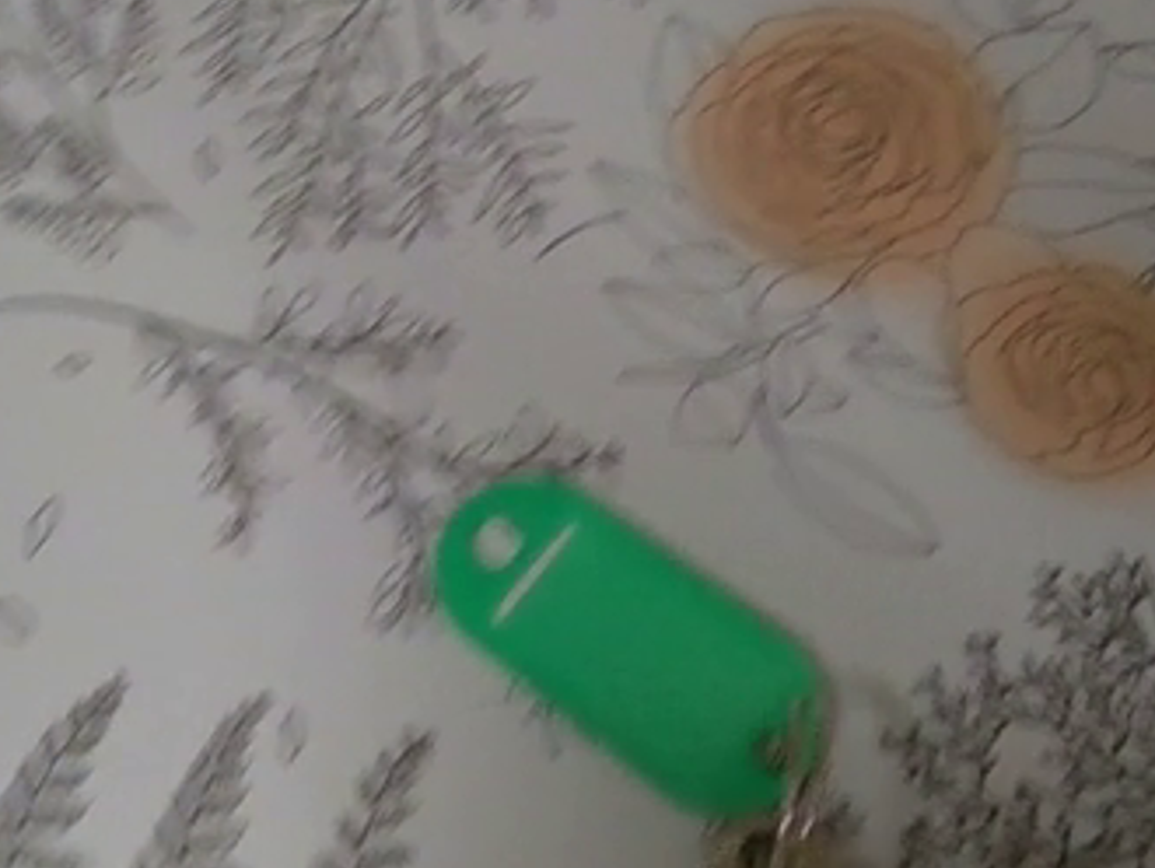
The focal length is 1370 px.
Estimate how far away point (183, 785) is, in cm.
15.8
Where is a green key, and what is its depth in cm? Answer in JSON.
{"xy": [624, 607], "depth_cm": 15.3}
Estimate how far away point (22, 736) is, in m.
0.163
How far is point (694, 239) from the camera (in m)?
0.173
